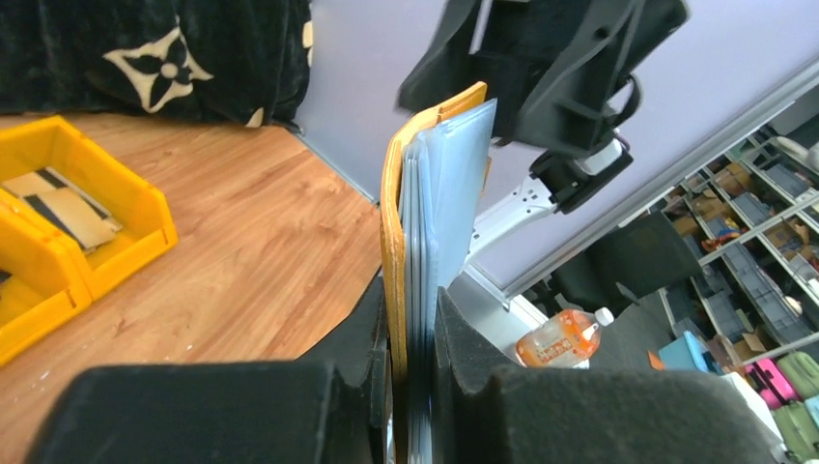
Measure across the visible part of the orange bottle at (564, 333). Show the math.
Real size ≈ 9.5 cm
Edges: (554, 317), (582, 361)
Size in the image = √((582 - 554)² + (361 - 317)²) = 52 px
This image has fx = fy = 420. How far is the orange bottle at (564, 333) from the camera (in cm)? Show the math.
Depth = focal length · real size / size in the image = 420 · 9.5 / 52 = 76.7 cm
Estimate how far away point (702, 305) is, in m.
4.505
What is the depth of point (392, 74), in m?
0.830
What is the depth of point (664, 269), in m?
2.371
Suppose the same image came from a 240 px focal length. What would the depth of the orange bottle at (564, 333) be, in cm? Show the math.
Depth = focal length · real size / size in the image = 240 · 9.5 / 52 = 43.8 cm
